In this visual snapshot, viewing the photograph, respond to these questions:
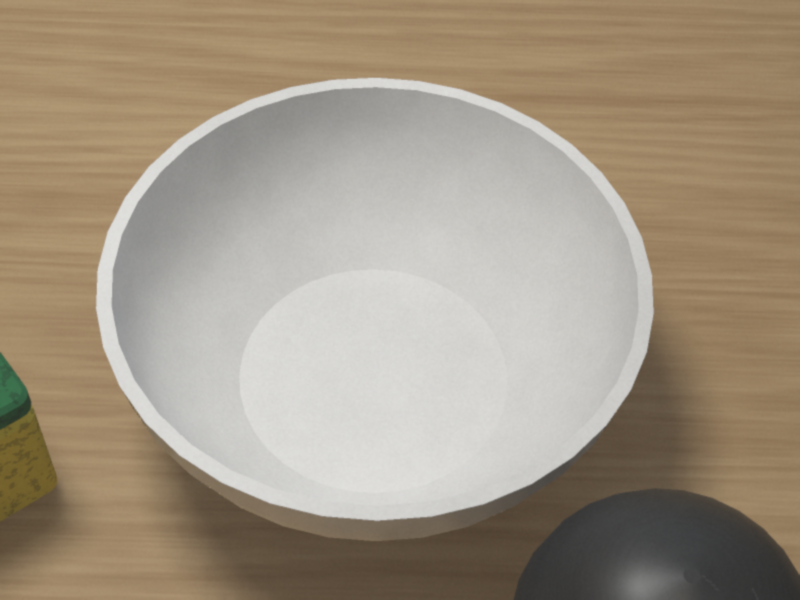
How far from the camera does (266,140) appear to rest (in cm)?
31.2

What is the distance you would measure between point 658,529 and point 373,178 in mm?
125

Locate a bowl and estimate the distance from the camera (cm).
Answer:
(374,306), 32.0 cm

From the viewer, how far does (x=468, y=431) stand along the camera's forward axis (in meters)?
0.30

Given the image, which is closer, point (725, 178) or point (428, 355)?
point (428, 355)

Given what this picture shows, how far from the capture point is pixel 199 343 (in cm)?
30.3

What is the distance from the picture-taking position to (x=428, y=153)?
1.047 feet

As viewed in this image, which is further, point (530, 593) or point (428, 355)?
point (428, 355)

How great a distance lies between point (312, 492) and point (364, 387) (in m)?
0.03

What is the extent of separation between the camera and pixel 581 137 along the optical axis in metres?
0.36

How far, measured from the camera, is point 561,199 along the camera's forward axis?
0.30m

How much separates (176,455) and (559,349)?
0.09 metres

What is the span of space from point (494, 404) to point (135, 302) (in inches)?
3.23

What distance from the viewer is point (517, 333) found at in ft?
1.02

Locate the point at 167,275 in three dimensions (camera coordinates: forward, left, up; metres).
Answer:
(0.299, 0.051, 0.005)

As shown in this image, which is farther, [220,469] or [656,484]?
[656,484]

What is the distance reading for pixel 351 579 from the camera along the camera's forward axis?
282 mm

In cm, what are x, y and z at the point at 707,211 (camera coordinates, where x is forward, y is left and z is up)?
(34.6, -7.8, 2.3)
